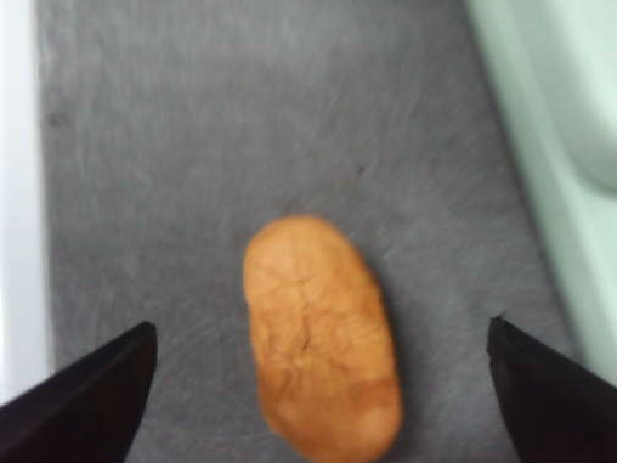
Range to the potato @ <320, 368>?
~19.3 cm

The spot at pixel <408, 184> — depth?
~26.0 cm

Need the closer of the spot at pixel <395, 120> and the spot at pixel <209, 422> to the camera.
The spot at pixel <209, 422>

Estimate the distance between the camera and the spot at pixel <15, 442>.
~7.8 cm

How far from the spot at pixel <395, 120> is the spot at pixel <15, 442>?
~22.5 cm

